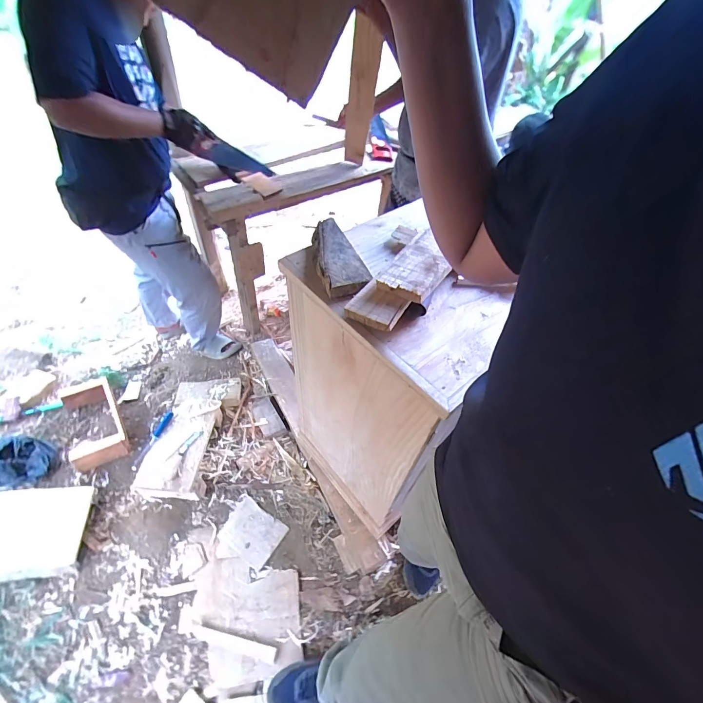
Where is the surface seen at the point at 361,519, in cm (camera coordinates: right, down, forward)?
(3.6, 57.9, 122.6)

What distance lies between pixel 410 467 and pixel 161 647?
965mm

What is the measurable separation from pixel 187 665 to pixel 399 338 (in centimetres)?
115.1

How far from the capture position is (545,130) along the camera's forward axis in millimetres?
286

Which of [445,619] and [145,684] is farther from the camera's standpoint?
[145,684]

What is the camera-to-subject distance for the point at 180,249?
1.354 metres

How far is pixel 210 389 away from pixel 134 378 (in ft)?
1.566

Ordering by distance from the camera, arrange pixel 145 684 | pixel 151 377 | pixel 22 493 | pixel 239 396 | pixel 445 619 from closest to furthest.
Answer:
pixel 445 619 < pixel 145 684 < pixel 22 493 < pixel 239 396 < pixel 151 377

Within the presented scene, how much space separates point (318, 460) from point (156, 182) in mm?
1152

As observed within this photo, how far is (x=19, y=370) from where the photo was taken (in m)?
1.621

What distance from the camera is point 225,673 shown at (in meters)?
1.016

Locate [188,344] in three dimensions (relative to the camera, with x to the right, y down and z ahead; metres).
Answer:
(-0.909, -0.037, 1.988)

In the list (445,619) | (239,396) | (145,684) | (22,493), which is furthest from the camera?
(239,396)

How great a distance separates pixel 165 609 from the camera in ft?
3.590

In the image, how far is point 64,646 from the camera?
1011mm

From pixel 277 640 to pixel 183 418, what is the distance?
0.804 meters

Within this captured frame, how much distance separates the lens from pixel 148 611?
1088 millimetres

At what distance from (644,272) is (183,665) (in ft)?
4.627

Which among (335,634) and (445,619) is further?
(335,634)

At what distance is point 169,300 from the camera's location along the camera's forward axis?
1829 millimetres

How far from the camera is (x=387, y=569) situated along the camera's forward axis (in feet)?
3.973

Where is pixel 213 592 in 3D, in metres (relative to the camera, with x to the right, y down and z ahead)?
(-0.438, 0.762, 1.126)

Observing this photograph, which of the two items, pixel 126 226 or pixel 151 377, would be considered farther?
pixel 151 377
